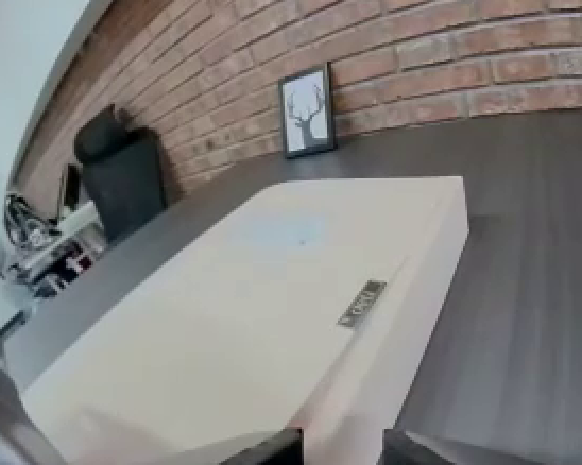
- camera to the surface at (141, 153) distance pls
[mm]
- approx. 1215 millimetres
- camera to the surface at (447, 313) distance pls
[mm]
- approx. 195 millimetres
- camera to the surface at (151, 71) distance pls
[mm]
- approx. 1041 millimetres
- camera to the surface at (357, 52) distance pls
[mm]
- approx. 647 millimetres
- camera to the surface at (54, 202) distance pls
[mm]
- approx. 2610 millimetres
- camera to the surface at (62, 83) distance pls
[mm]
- approx. 1439 millimetres
